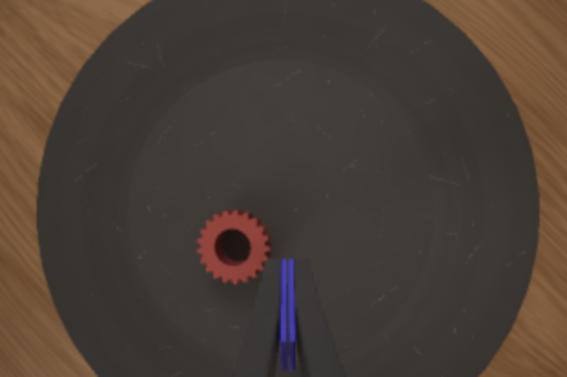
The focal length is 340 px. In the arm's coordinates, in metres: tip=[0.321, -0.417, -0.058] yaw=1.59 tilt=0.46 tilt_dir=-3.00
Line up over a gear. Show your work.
Gear: at (216, 246)
Where the gripper would land: (291, 261)
Offset right in the picture: about -0.033 m
Offset up in the picture: about 0.008 m
Picture right, in the arm's axes = (cos(yaw), sin(yaw)) = (cos(1.59), sin(1.59)) = (-0.019, 1.000)
Picture up, in the arm's axes = (-sin(yaw), cos(yaw)) = (-1.000, -0.019)
Move = offset right * picture right + offset up * picture up = -0.033 * (-0.019, 1.000) + 0.008 * (-1.000, -0.019) = (-0.007, -0.033) m
Target = tip + move = (0.321, -0.417) + (-0.007, -0.033) = (0.314, -0.450) m
Distance to move = sqrt((-0.007)^2 + (-0.033)^2) = 0.034 m
Lined up before moving (within 0.02 m)? 0.034 >= 0.02, so no
